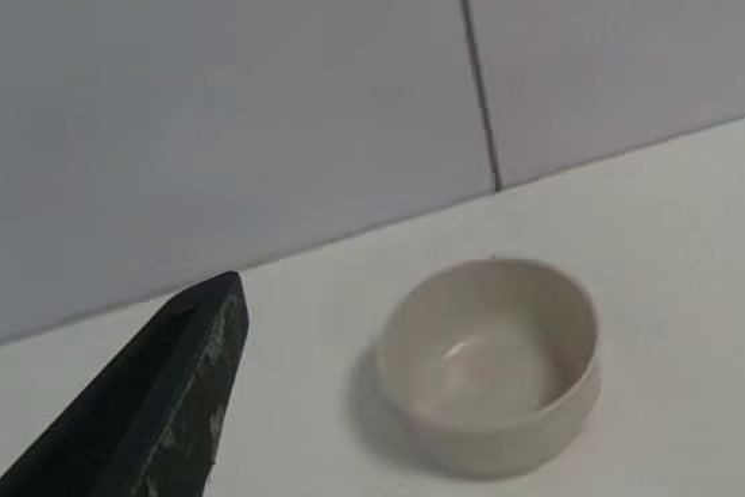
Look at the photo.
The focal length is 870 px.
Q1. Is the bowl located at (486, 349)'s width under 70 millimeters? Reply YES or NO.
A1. NO

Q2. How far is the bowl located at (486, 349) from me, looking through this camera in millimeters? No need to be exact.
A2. 492

